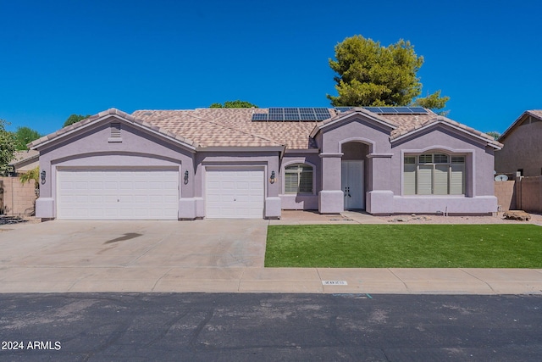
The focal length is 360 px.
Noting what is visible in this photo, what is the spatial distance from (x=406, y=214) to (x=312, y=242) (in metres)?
8.22

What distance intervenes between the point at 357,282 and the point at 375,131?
37.1 ft

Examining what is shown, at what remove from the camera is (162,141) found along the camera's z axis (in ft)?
48.9

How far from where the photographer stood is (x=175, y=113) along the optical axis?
22.8m

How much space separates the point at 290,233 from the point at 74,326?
7.69m

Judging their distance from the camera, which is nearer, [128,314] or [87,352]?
[87,352]

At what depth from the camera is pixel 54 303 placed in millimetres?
5965

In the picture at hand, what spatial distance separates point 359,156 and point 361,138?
6.79ft

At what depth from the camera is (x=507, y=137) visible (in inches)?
995

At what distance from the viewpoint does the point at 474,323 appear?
5117mm

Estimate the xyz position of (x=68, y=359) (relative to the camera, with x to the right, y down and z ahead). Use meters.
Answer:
(-2.27, 1.99, 4.04)

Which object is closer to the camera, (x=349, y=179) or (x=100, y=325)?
(x=100, y=325)

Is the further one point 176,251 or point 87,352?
point 176,251

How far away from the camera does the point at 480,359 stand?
4.05 metres

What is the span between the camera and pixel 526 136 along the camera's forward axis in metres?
23.2

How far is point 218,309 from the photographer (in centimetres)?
563

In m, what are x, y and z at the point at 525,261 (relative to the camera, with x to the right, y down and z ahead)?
(5.95, 1.88, 8.44)

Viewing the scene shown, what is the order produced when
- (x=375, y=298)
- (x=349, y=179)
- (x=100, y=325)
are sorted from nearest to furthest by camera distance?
(x=100, y=325) < (x=375, y=298) < (x=349, y=179)

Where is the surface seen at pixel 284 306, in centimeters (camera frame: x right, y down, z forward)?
(22, 202, 581)

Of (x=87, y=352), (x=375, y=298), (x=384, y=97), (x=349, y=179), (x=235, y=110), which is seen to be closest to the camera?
(x=87, y=352)

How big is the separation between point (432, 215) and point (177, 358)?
1530 cm

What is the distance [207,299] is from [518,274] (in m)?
6.31

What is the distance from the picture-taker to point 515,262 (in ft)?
27.5
